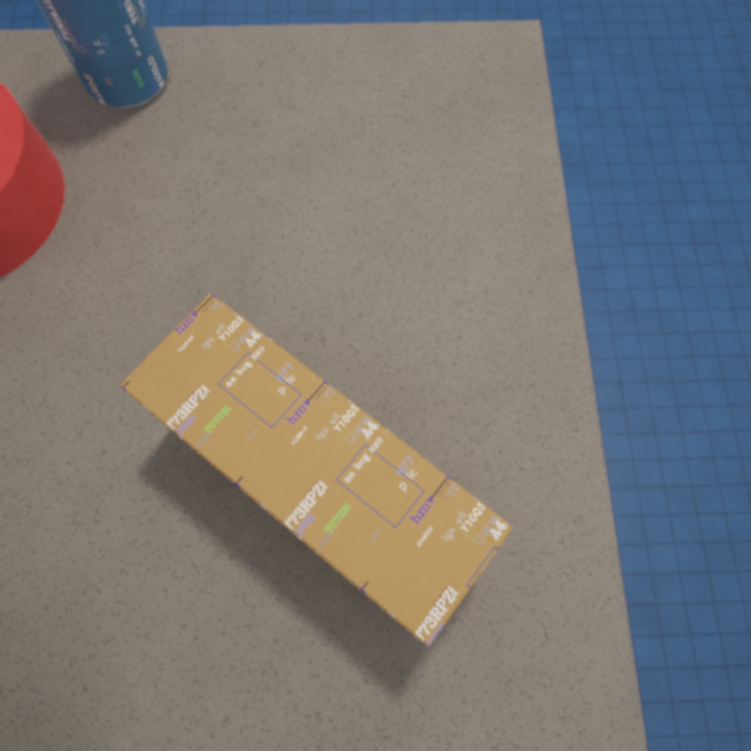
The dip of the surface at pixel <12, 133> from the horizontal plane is 0 degrees.
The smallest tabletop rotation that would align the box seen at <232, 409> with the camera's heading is 52 degrees.
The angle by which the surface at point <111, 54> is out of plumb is 0 degrees.
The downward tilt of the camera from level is 71 degrees.
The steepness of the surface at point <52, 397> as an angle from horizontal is 0 degrees.
